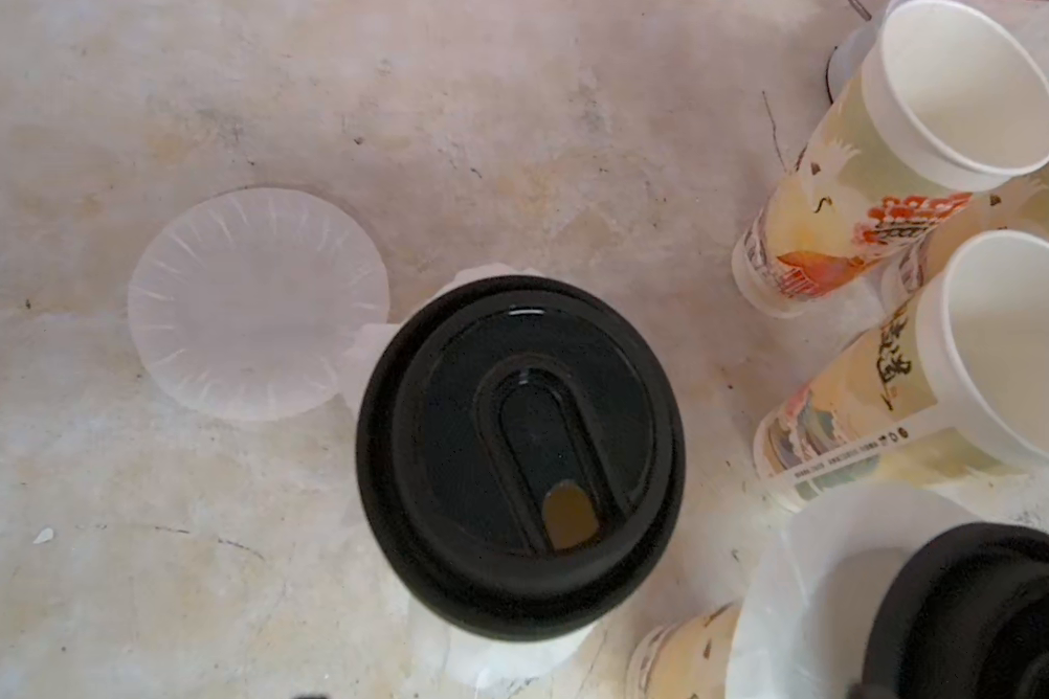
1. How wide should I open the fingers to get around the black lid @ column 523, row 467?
Just about 3.2 inches.
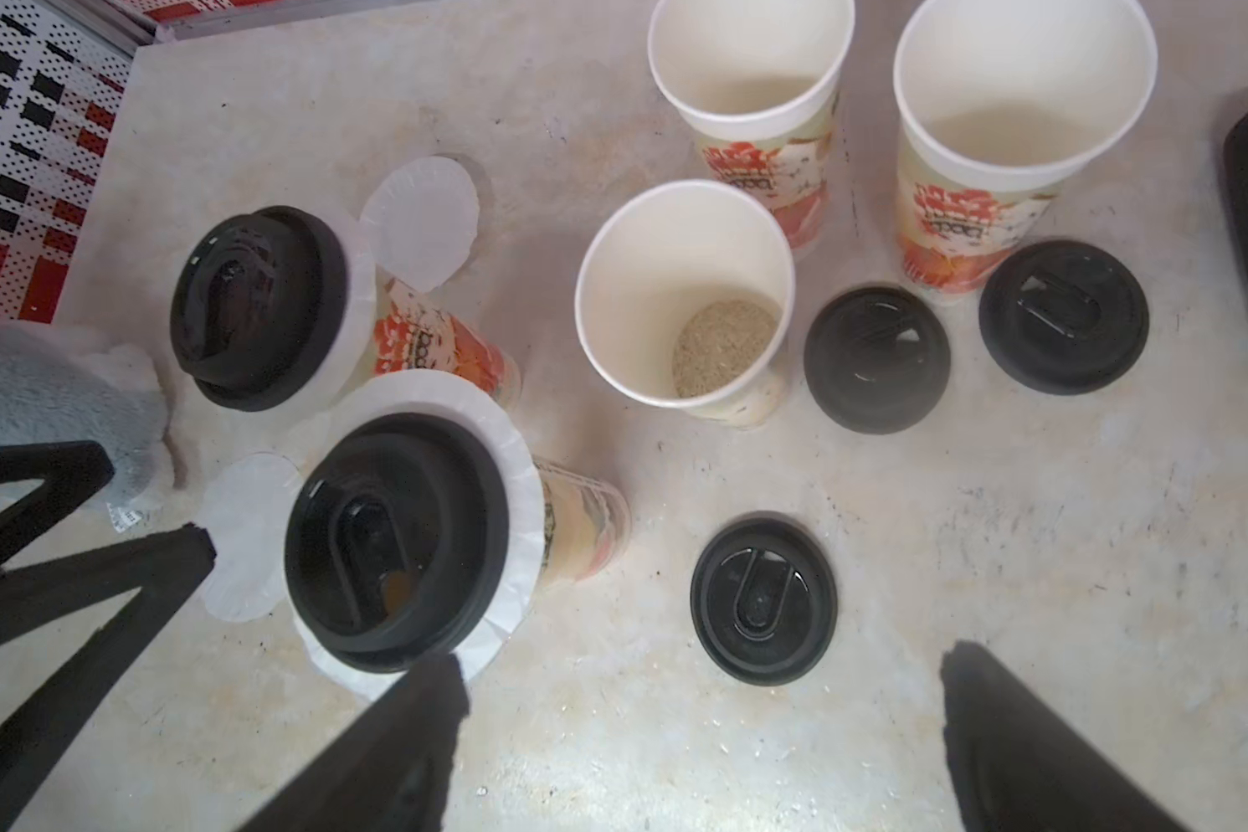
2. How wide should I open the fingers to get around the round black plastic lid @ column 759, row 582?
Just about 3.4 inches.
